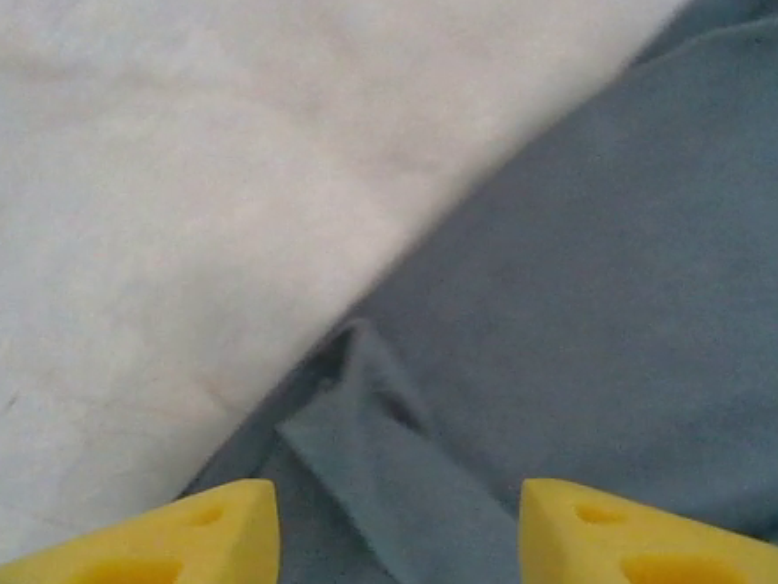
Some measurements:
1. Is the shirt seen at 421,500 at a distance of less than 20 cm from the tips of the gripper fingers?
yep
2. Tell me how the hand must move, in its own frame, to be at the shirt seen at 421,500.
right: 0.7 cm, down: 7.1 cm and forward: 7.3 cm
